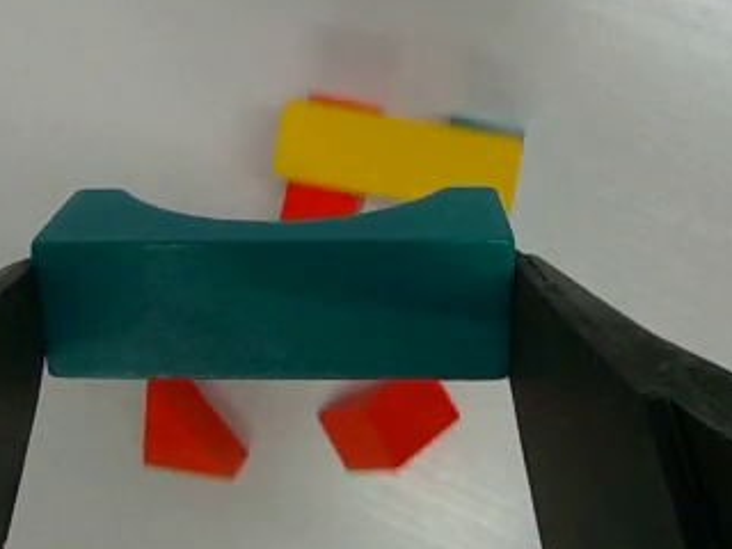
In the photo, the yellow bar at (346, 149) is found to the right of the gripper.
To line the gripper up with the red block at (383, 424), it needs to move 3 cm to the right.
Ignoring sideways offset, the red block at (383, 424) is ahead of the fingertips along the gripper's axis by 5 cm.
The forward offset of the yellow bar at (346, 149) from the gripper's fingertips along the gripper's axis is 10 cm.
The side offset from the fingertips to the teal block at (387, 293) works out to 2 cm to the right.
